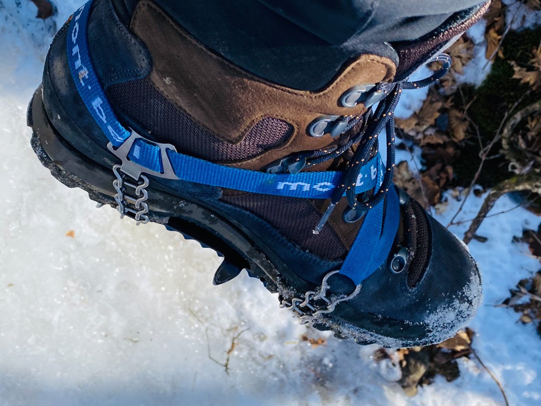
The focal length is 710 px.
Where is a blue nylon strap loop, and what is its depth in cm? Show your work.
Position in the image: (268, 179)
Opposite edges: (174, 170), (373, 186)
Size in the image = √((373 - 174)² + (186 - 170)²) = 200 px
Real size ≈ 11.5 cm
Depth = focal length · real size / size in the image = 710 · 11.5 / 200 = 40.8 cm
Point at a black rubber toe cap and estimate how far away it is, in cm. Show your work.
Position in the image: (422, 300)
Opposite edges: (359, 327), (476, 267)
Size in the image = √((476 - 359)² + (327 - 267)²) = 131 px
Real size ≈ 9.0 cm
Depth = focal length · real size / size in the image = 710 · 9.0 / 131 = 48.8 cm
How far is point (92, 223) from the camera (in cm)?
58.9
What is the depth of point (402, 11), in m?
0.324
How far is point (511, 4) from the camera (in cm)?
67.5
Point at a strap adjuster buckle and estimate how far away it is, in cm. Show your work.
Position in the image: (138, 167)
Opposite edges: (107, 146), (178, 177)
Size in the image = √((178 - 107)² + (177 - 146)²) = 77 px
Real size ≈ 4.4 cm
Depth = focal length · real size / size in the image = 710 · 4.4 / 77 = 40.6 cm
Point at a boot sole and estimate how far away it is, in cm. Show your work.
Position in the image: (181, 221)
Opposite edges: (27, 124), (422, 343)
Size in the image = √((422 - 27)² + (343 - 124)²) = 452 px
Real size ≈ 28.8 cm
Depth = focal length · real size / size in the image = 710 · 28.8 / 452 = 45.2 cm
